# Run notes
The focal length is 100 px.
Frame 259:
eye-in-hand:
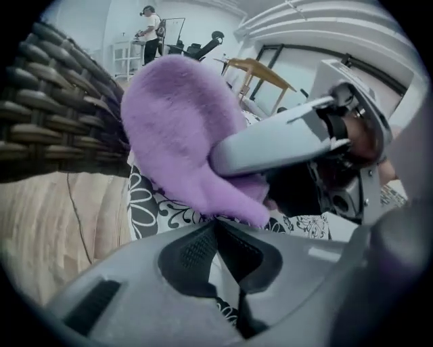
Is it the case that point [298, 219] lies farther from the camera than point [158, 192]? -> yes
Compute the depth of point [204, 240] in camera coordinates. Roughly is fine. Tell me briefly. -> From where the picture was taken, point [204, 240] is about 6 cm away.
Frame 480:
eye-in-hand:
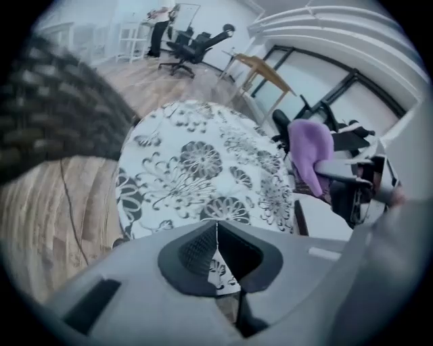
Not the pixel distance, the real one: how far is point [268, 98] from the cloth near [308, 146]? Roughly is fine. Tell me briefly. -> Taking depth into account, point [268, 98] and the cloth near [308, 146] are 263 cm apart.
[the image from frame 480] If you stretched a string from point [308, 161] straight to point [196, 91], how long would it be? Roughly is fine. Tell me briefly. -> A string stretched from point [308, 161] to point [196, 91] would measure 156 cm.
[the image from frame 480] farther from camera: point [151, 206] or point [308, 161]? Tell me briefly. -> Of point [151, 206] and point [308, 161], the one sitting further away is point [308, 161].
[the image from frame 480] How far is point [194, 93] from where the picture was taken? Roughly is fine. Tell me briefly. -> Measured from the camera, point [194, 93] is 113 cm away.
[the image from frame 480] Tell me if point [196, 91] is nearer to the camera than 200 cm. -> yes
